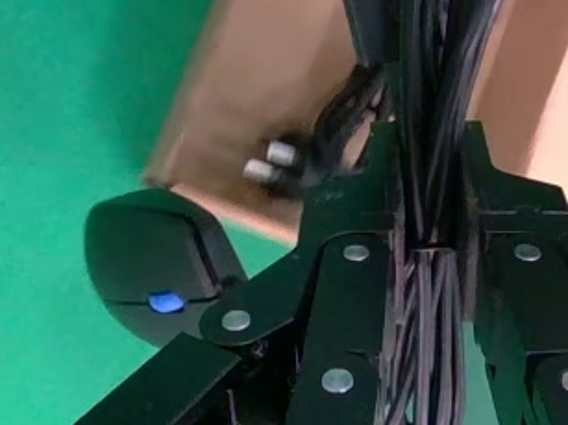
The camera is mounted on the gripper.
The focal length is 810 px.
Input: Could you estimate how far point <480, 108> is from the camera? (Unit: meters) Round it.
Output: 0.47 meters
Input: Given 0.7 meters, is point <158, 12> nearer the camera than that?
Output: yes
